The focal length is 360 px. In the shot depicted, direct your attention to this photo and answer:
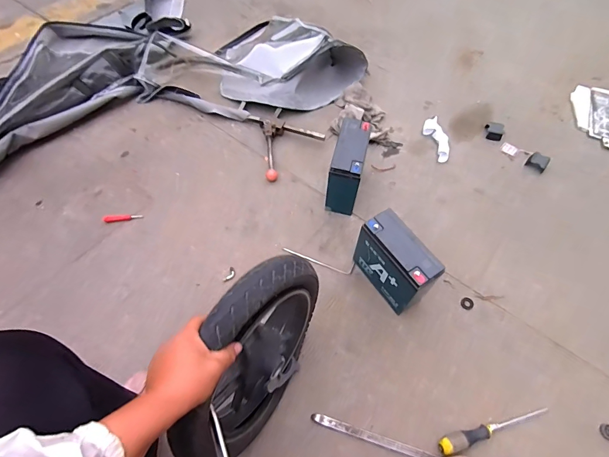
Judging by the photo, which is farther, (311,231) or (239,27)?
(239,27)

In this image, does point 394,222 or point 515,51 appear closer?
point 394,222

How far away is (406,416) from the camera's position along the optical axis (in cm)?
69.6

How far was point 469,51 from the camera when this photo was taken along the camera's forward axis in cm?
133.7

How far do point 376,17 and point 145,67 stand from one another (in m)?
0.906

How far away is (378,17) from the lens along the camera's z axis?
57.25 inches

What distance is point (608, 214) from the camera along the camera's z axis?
0.976m

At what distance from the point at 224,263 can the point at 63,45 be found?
3.237 ft

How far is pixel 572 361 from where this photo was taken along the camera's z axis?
2.527 feet

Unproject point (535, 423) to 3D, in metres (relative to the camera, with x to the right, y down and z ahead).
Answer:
(0.473, 0.399, 0.693)

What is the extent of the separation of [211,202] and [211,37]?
0.744m

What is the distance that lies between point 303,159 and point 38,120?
0.716 m

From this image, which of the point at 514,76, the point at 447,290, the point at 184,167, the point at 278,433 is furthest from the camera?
the point at 514,76

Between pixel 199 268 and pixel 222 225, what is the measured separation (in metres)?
0.127

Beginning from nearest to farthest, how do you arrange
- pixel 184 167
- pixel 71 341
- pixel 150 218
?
pixel 71 341, pixel 150 218, pixel 184 167

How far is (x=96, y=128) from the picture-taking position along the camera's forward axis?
42.26 inches

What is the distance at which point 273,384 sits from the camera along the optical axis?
2.082ft

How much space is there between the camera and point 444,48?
134.6 cm

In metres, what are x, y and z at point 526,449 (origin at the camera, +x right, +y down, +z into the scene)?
(0.440, 0.438, 0.671)

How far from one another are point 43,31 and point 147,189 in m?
0.746

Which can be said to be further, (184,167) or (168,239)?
(184,167)

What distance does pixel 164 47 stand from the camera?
123.2 centimetres

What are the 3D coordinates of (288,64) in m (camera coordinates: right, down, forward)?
(-0.048, -0.506, 1.134)
